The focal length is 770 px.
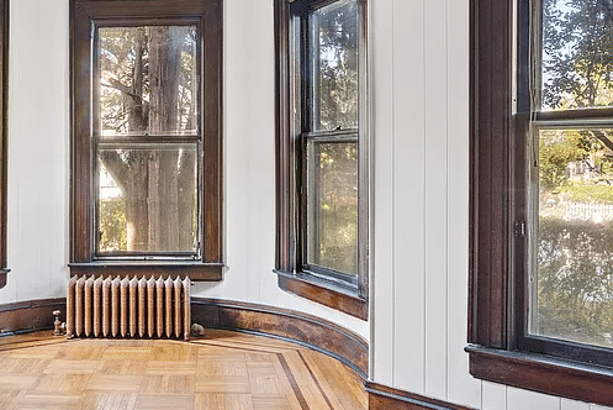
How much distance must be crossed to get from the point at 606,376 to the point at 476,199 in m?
0.74

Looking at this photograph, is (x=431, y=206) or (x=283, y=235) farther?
(x=283, y=235)

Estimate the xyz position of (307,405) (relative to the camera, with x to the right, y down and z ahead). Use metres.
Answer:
(-0.01, 0.97, 3.87)

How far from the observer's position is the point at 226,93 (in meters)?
5.35

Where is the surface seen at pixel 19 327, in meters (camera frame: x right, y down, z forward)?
(-1.95, 0.84, 5.06)

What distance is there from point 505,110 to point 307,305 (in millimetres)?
2348

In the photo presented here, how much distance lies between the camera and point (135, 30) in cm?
531

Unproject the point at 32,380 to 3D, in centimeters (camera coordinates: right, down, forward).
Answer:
(-148, 95, 405)

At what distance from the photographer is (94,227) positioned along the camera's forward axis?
5.29m

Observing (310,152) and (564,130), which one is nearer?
(564,130)

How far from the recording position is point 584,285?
2962 mm

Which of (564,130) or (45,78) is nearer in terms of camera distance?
(564,130)

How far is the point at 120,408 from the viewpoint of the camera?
3.68m

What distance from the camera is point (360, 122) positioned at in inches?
172

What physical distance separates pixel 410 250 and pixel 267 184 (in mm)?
2033

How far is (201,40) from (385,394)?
2907 millimetres

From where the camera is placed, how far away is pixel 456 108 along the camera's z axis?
316 centimetres

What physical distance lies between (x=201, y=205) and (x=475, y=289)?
8.76 ft

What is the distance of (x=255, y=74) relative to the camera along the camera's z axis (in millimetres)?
5250

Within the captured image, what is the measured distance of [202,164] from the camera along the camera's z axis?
17.7 ft

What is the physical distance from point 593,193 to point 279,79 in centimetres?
257
